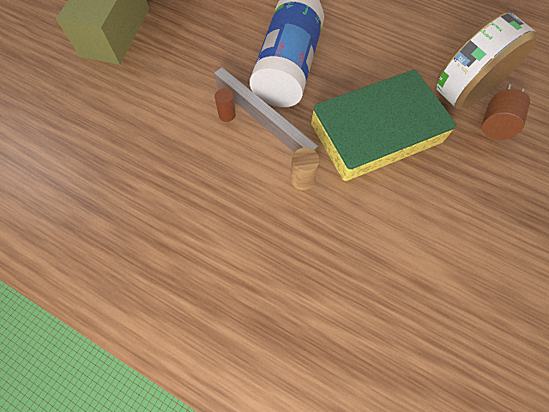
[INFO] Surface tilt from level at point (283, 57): 7 degrees
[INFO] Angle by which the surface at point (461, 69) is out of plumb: 22 degrees
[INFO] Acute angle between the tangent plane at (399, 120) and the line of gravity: 90 degrees
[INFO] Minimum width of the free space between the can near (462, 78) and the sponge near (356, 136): 0.3 inches
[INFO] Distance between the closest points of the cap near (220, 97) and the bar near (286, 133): 0.3 inches
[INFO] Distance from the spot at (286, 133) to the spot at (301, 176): 2.0 inches
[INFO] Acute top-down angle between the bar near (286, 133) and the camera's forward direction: 46 degrees
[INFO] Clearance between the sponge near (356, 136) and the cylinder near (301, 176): 0.9 inches
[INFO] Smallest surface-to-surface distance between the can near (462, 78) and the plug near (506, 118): 0.3 inches
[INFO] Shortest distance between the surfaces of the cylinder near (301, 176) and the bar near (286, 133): 0.2 inches
